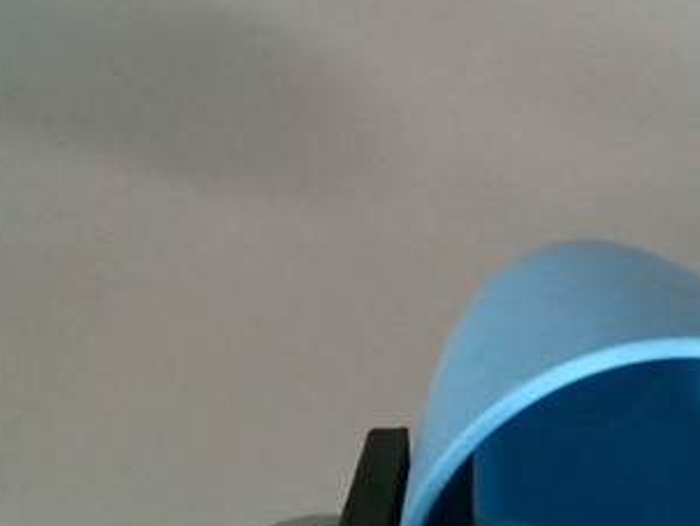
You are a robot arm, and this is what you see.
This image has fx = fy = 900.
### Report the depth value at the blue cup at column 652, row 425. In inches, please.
Approximately 8.3 inches.

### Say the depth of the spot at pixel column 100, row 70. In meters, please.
Approximately 0.393 meters.

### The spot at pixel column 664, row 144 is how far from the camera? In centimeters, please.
Approximately 38.1 centimeters.

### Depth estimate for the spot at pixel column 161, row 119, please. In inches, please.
Approximately 15.7 inches.

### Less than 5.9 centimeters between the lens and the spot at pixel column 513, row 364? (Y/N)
N.

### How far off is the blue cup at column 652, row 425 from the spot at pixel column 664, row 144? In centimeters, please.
Approximately 20.4 centimeters.

